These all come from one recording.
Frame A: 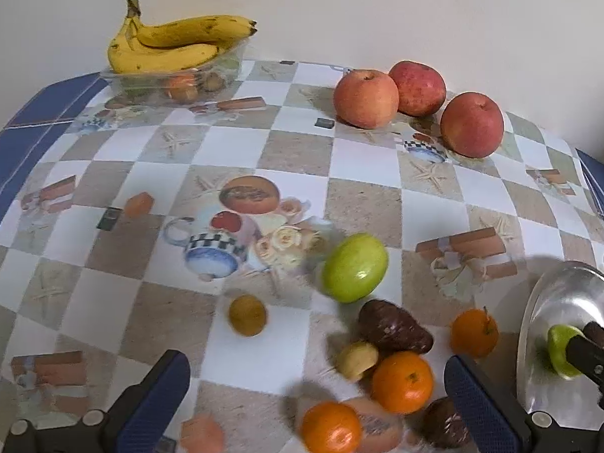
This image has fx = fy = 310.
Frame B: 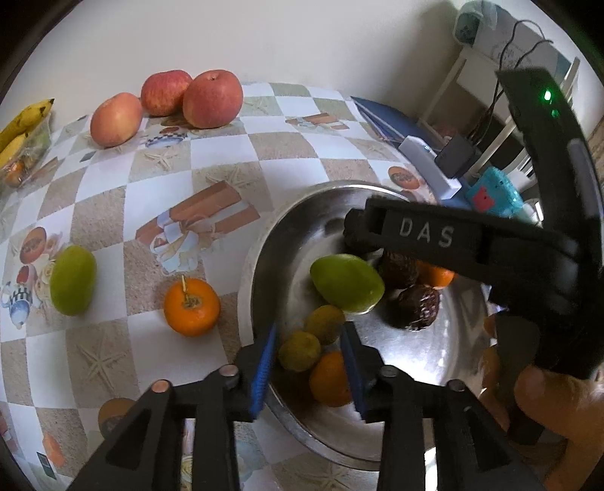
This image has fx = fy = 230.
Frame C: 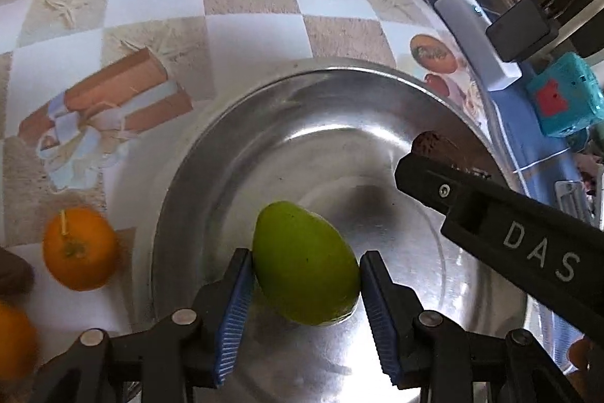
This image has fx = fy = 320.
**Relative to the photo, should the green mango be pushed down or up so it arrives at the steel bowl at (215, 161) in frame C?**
Up

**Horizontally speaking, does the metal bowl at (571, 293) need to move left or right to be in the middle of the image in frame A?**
Left

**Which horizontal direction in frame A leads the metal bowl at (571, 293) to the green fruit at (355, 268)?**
Left

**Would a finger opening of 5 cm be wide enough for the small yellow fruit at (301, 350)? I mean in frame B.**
Yes

